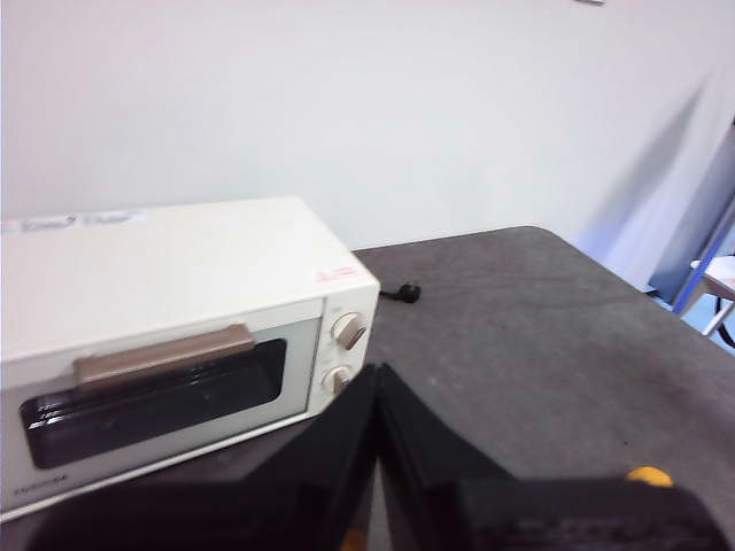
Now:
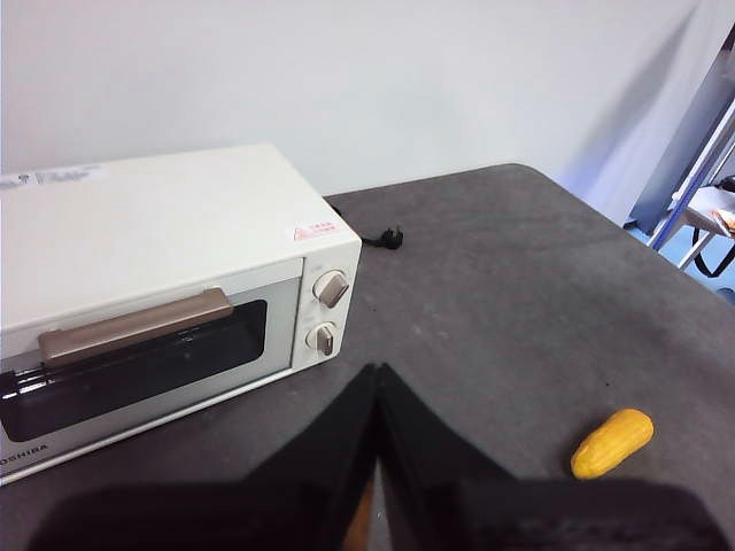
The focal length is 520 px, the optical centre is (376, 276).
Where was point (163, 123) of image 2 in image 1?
[199, 178]
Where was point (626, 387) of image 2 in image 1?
[645, 447]
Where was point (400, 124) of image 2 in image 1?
[419, 185]
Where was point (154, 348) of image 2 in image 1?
[178, 381]
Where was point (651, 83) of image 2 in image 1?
[664, 153]
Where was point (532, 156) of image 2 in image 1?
[548, 220]
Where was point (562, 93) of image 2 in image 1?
[576, 160]
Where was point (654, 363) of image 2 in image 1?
[673, 424]
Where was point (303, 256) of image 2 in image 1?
[323, 297]
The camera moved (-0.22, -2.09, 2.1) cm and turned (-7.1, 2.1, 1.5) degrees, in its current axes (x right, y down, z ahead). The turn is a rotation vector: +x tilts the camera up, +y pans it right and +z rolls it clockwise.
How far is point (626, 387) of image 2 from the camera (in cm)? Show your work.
Match in image 1: (645, 447)
Lens distortion: small
With the camera's turn undone = (645, 447) rotated by (7.1, -2.1, -1.5) degrees = (617, 369)
Disparity in y = 369 − 387 = -18 px
Pixels from centre = 369 − 276 = 93 px
Depth = (focal length × move down − pixels from centre × move ahead) ÷ disparity = (520 × (-2.09) − 93 × 2.1) ÷ (-18) = (-1086.8 − 195.3) ÷ (-18) = -1282.1 ÷ (-18) = 71.2 cm
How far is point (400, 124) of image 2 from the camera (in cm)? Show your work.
Match in image 1: (419, 185)
Lens distortion: small
With the camera's turn undone = (419, 185) rotated by (7.1, -2.1, -1.5) degrees = (398, 116)
Disparity in y = 116 − 124 = -8 px, too small to triangulate
Depth by eye ≈ 94.5 cm
